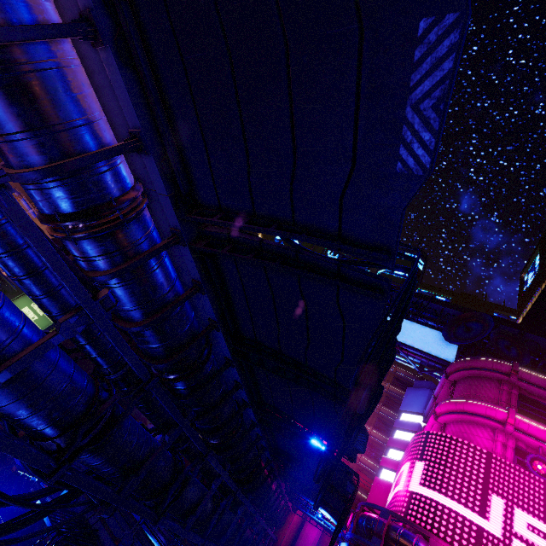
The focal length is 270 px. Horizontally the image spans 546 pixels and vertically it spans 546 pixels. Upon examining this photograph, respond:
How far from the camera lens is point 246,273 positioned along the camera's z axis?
641cm

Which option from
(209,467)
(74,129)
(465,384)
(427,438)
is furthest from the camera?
(465,384)

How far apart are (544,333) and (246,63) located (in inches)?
1655

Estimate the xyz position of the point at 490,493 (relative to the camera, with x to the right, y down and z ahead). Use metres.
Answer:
(13.42, 13.63, 16.88)

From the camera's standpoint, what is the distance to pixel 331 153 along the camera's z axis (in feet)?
11.6

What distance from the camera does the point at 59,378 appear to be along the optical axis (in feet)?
17.1

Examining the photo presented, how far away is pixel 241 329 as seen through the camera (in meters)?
8.25

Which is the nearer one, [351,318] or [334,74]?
[334,74]

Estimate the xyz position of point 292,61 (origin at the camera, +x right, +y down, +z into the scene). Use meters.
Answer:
(0.22, -2.47, 3.20)

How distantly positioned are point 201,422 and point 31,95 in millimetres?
9475

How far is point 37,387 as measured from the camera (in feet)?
16.0

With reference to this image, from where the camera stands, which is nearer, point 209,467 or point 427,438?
point 209,467

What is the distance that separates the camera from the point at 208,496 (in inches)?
424

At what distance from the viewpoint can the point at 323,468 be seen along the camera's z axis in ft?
9.11

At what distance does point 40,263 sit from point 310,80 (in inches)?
214

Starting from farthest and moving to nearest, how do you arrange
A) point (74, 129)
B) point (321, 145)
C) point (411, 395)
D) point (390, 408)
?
point (390, 408) → point (411, 395) → point (74, 129) → point (321, 145)

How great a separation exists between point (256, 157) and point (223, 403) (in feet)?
28.1

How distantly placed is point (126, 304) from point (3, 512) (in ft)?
78.3

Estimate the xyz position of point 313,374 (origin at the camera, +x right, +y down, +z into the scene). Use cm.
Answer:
(107, 270, 723)

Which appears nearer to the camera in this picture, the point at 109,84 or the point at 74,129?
the point at 74,129

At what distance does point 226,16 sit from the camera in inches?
131

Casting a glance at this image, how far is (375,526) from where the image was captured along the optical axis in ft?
54.4

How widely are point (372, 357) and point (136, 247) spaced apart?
15.8 ft
